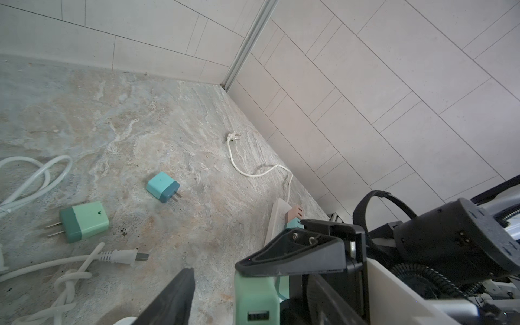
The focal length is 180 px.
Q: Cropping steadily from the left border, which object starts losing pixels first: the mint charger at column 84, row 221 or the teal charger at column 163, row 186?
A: The mint charger
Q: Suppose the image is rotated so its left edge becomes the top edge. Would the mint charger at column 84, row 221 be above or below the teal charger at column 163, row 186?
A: Above
